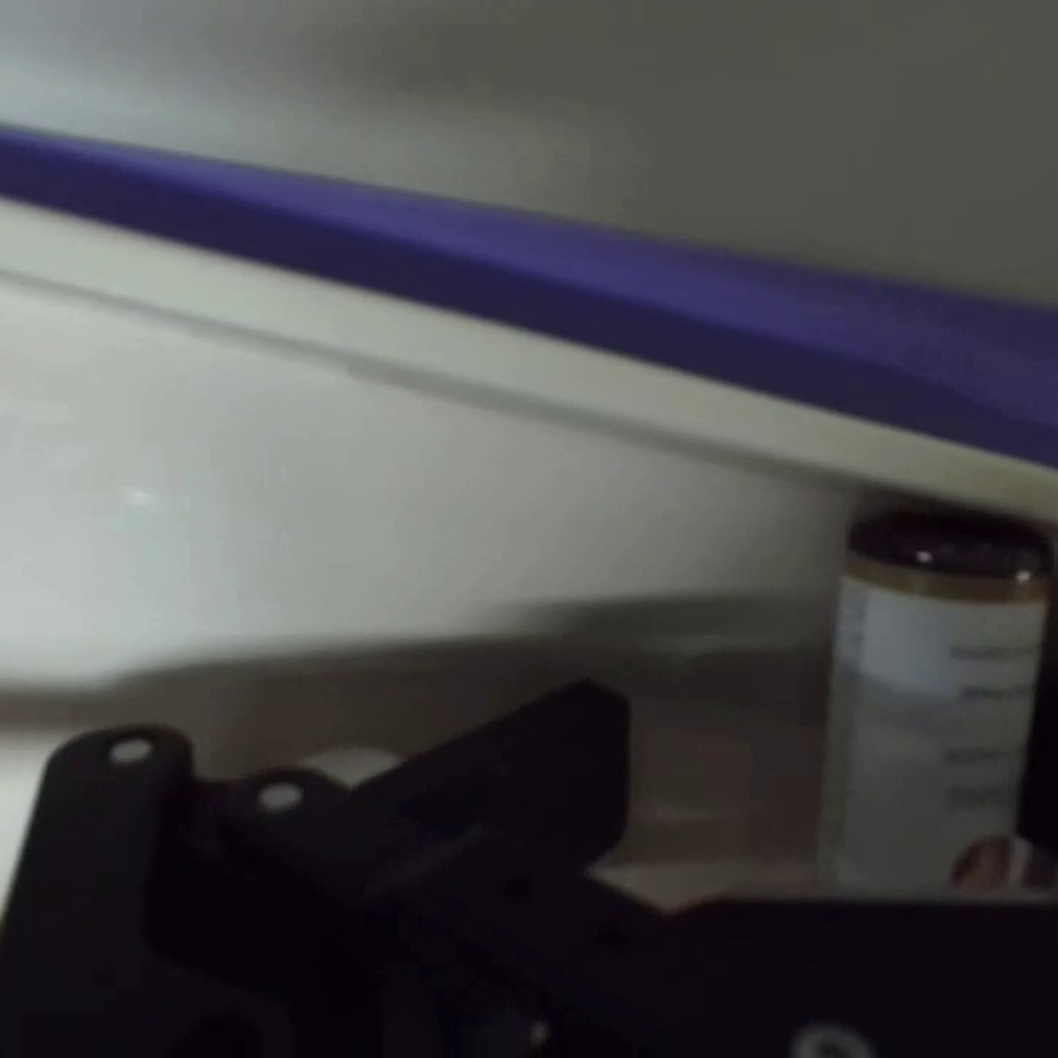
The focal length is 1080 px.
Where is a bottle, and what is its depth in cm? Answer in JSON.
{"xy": [951, 570], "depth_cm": 12.3}
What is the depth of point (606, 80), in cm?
12.8
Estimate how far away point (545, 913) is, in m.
0.092
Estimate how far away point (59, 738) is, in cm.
12.4
